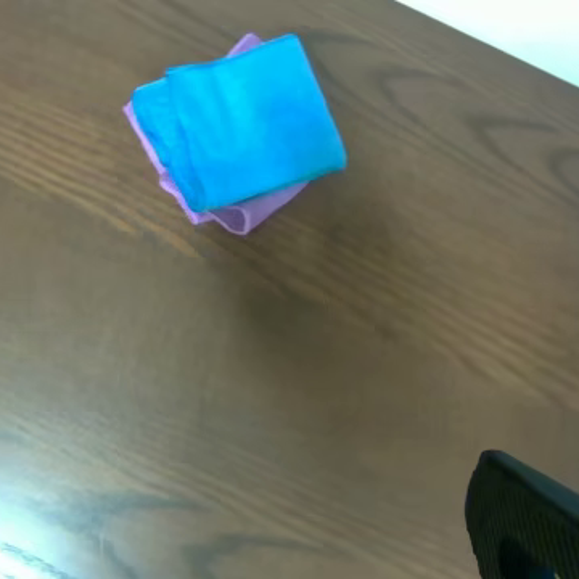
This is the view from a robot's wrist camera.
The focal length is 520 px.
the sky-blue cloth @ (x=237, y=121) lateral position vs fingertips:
9 millimetres right
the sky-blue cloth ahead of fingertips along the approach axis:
352 millimetres
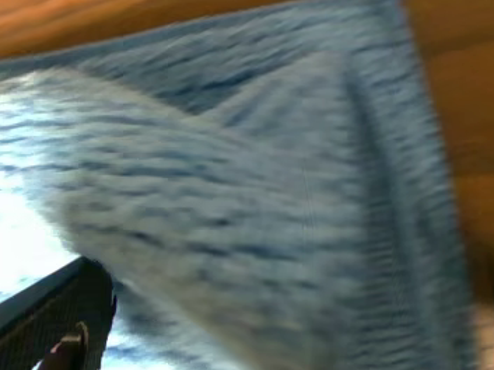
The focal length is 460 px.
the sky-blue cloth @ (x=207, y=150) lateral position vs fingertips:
22 millimetres left
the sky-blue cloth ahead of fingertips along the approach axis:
24 millimetres
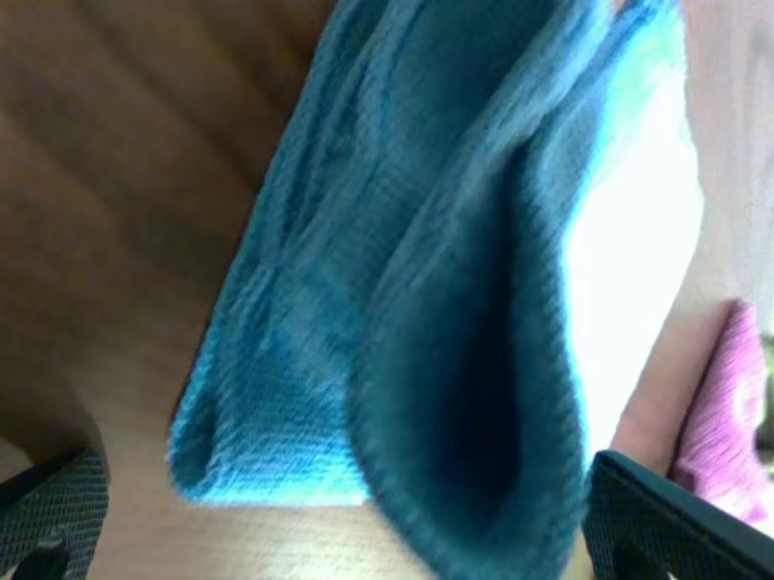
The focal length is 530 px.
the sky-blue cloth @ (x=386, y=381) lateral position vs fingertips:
8 millimetres right
